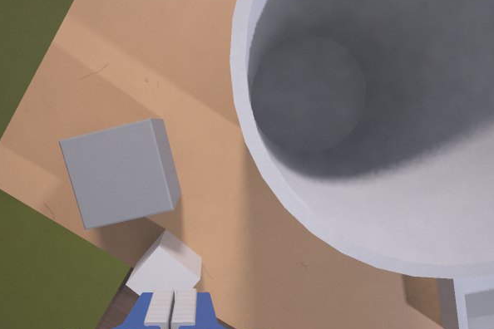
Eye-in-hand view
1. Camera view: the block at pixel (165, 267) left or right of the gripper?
left
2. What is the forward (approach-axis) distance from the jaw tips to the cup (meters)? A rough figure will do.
0.07
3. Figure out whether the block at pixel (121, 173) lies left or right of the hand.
left
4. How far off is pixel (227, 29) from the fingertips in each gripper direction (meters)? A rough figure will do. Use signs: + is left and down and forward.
[-0.02, -0.10, 0.08]
